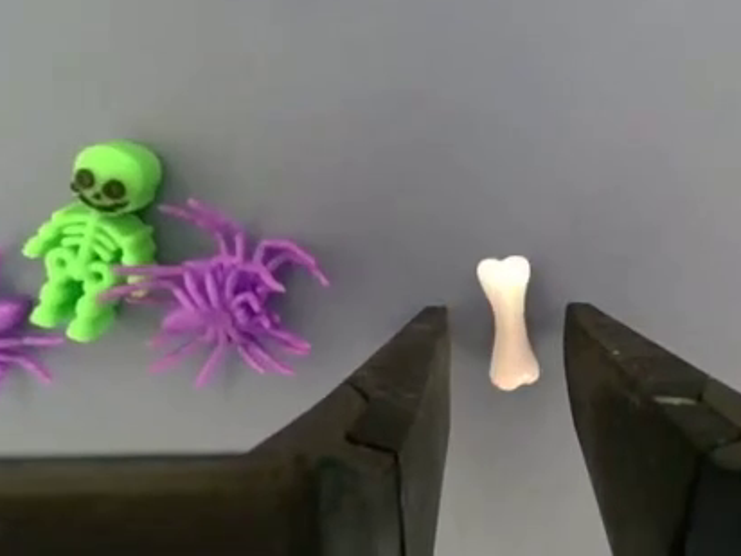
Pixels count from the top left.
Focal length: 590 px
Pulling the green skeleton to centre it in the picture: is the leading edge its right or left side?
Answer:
Right
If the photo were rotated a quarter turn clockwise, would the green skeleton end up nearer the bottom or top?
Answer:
Top
